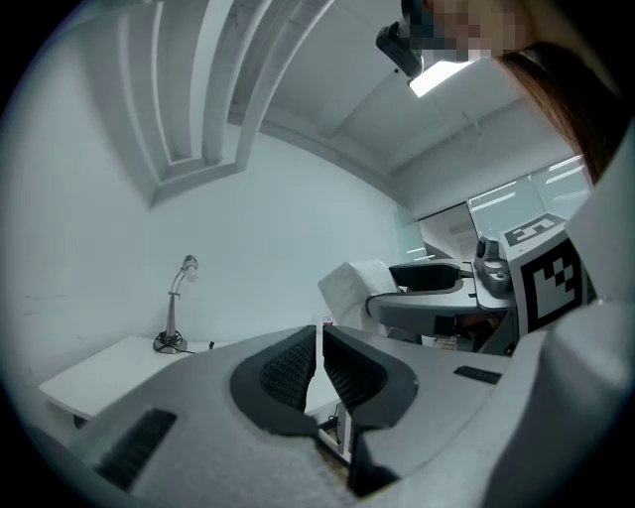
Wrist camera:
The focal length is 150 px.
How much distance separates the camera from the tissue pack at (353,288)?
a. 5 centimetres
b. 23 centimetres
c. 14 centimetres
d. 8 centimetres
c. 14 centimetres
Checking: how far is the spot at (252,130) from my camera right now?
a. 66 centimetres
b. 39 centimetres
a. 66 centimetres
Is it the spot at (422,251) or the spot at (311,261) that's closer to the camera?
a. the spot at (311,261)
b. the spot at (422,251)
a. the spot at (311,261)
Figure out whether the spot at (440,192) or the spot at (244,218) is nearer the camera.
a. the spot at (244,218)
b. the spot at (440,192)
a. the spot at (244,218)
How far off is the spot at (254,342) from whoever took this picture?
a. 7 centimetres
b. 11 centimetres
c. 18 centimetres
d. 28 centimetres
a. 7 centimetres
